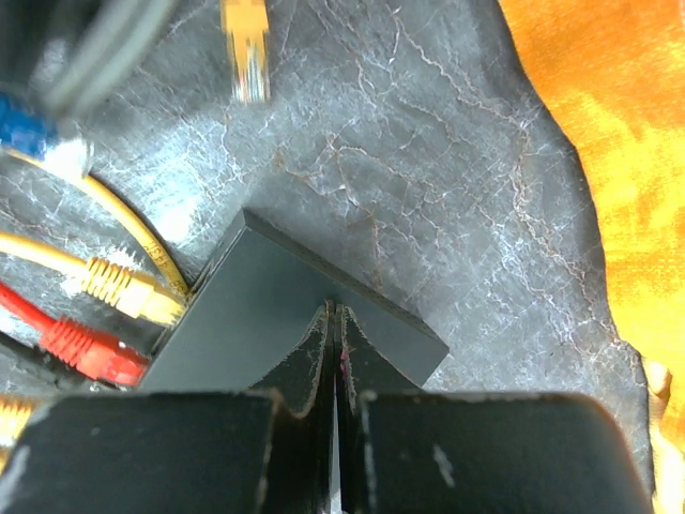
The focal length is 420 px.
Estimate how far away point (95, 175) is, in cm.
14.5
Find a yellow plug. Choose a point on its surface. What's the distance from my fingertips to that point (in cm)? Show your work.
Where the fingertips would meet: at (334, 316), depth ≈ 14.9 cm
Yellow plug: at (134, 293), depth ≈ 14.1 cm
Ahead = object depth − fingertip depth = 14.1 − 14.9 = -0.8 cm
Right of the fingertips ≈ -6.8 cm
Down from the fingertips ≈ -0.9 cm
Straight-line distance = √(ahead² + right² + down²) = √((-0.8)² + (-6.8)² + (-0.9)²) = 6.9 cm
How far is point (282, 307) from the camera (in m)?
0.15
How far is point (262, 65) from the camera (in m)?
0.14
